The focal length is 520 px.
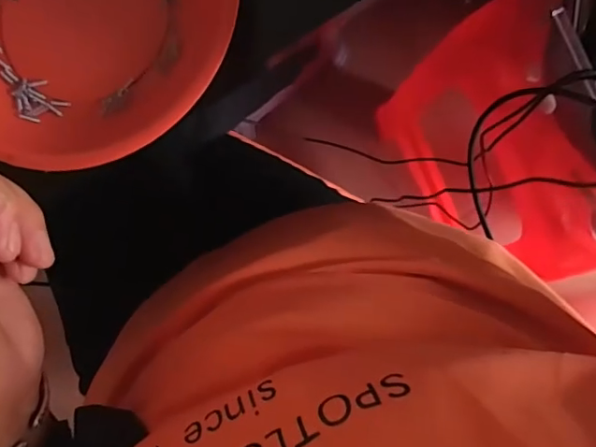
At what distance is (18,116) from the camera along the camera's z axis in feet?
0.978

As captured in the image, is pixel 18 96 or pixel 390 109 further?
pixel 390 109

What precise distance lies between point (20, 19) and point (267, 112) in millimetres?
696

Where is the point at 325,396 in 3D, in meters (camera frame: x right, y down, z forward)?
(0.009, 0.062, 0.186)

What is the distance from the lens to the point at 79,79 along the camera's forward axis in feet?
1.007

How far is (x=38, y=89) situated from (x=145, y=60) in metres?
0.068

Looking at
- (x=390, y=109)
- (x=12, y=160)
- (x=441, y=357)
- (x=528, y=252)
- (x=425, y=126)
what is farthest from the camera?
(x=390, y=109)

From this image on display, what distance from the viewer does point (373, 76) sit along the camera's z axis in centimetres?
95.8

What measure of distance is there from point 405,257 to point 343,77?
80.6 cm

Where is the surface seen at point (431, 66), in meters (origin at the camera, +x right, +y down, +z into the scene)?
(0.177, -0.212, 0.716)

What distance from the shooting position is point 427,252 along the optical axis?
0.322 metres

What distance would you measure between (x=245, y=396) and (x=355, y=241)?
5.52 inches

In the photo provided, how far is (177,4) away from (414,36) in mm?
635

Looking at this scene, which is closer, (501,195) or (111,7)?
(111,7)

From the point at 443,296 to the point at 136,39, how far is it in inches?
9.11

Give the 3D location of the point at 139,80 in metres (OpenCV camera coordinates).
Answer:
(-0.095, -0.085, 0.301)

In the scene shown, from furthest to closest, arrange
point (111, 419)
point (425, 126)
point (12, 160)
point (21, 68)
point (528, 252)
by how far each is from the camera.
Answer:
point (425, 126) > point (528, 252) > point (21, 68) > point (12, 160) > point (111, 419)

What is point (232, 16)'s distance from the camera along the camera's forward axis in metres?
0.277

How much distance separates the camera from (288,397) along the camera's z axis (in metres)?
0.193

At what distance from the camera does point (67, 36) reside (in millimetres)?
307

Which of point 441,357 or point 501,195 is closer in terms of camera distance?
point 441,357

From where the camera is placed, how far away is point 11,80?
306 mm

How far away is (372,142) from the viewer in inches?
40.05
